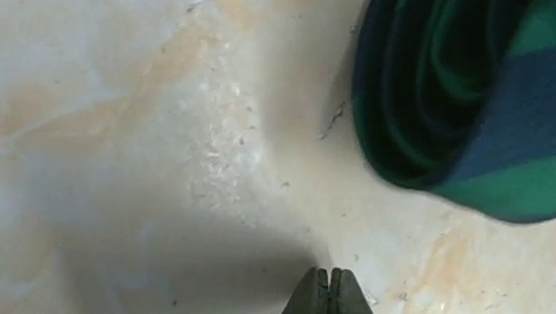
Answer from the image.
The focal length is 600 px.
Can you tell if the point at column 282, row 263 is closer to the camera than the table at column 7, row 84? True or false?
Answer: false
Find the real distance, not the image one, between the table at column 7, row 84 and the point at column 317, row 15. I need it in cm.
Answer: 6.6
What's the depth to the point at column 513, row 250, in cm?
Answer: 18.8
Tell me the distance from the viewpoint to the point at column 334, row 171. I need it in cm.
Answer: 14.8
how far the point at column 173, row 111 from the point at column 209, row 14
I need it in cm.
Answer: 2.1
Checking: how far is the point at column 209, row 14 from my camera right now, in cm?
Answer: 12.6
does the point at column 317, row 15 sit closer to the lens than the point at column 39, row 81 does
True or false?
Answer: false
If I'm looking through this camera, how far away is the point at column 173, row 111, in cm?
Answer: 12.6
